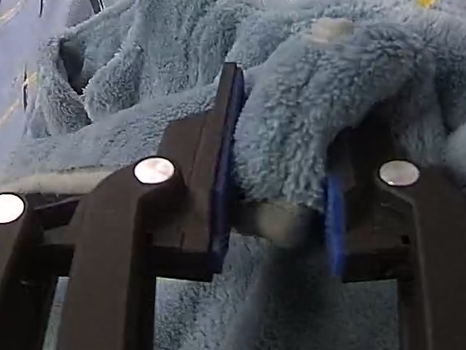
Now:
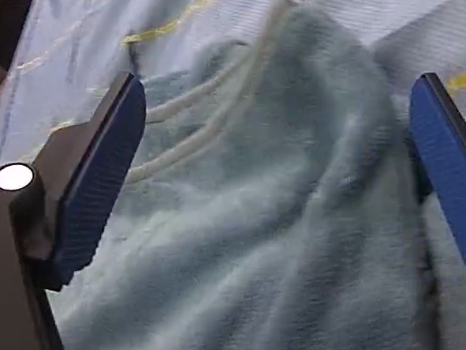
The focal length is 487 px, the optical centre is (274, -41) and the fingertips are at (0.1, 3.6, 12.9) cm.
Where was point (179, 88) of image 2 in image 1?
[129, 19]
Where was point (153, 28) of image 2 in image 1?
out of view
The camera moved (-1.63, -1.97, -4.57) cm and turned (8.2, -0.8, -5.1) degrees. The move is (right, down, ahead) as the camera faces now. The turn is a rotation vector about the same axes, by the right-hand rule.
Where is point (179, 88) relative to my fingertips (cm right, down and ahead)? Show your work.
In image 1: (129, 19)
Lens distortion: small
With the camera's turn undone = (129, 19) rotated by (-8.2, 0.8, 5.1) degrees = (125, 78)
Disparity in x = 125 - 179 = -54 px
Pixels from centre = 125 - 274 = -149 px
Depth = (focal length * move right - pixels from centre * move ahead) / disparity = (487 * (-1.63) - (-149) * (-4.57)) / (-54) = (-793.81 - 680.93) / (-54) = -1474.74 / (-54) = 27.3 cm
Right of the camera ~ -5.6 cm
Down from the camera ~ 7.5 cm
From the fingertips = (right, down, depth) - fingertips = (-5.6, 7.5, 27.3) - (0.1, 3.6, 12.9) = (-5.7, 3.9, 14.4) cm
Would the fingertips close on that exact spot? no
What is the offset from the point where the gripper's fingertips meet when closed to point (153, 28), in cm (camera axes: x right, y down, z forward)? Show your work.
In image 1: out of view, so can't triangulate
Estimated depth ~ 37.3 cm
Right of the camera ~ -9.6 cm
Down from the camera ~ 5.4 cm
From the fingertips = (right, down, depth) - fingertips = (-9.6, 5.4, 37.3) - (0.1, 3.6, 12.9) = (-9.7, 1.8, 24.4) cm
Would the fingertips close on that exact spot? no
